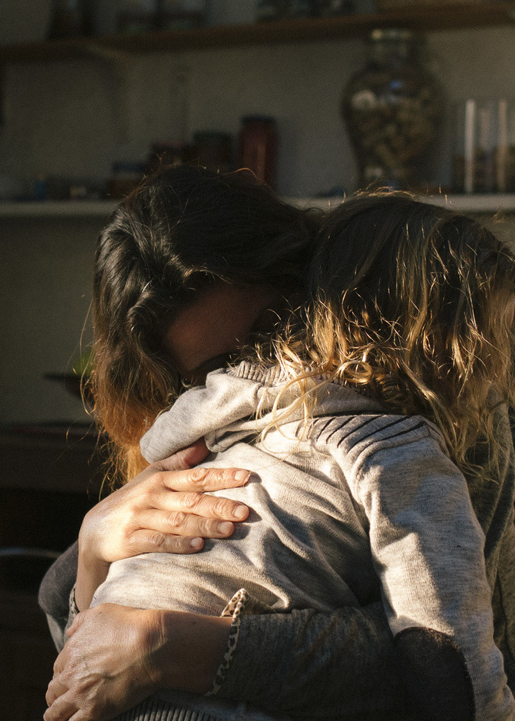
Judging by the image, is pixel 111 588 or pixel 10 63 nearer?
pixel 111 588

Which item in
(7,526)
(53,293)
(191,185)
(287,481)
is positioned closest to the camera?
(287,481)

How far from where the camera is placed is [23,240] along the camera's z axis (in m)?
3.60

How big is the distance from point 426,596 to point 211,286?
396 millimetres

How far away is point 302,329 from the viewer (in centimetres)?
103

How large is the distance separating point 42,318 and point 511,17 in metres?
1.66

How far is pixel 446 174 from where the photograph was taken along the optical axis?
288 centimetres

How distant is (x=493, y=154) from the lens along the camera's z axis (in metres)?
2.62

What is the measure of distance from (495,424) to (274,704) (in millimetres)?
378

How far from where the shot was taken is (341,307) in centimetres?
98

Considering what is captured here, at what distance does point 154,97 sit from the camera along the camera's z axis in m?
3.36

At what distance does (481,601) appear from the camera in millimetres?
856

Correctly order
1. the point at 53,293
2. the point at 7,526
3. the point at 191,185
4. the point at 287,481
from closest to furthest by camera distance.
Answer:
1. the point at 287,481
2. the point at 191,185
3. the point at 7,526
4. the point at 53,293

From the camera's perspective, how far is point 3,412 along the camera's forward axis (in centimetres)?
364

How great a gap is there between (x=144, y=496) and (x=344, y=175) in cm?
206

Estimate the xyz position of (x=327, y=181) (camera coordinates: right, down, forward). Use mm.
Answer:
(183, -466, 3085)

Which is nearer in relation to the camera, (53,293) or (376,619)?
(376,619)

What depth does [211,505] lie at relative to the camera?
99 centimetres

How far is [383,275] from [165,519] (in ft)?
0.95

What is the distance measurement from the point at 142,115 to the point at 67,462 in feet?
3.76

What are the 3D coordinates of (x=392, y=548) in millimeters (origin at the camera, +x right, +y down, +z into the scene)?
(99, 138, 861)

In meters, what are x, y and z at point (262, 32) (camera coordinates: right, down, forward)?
(0.01, -0.81, 2.95)
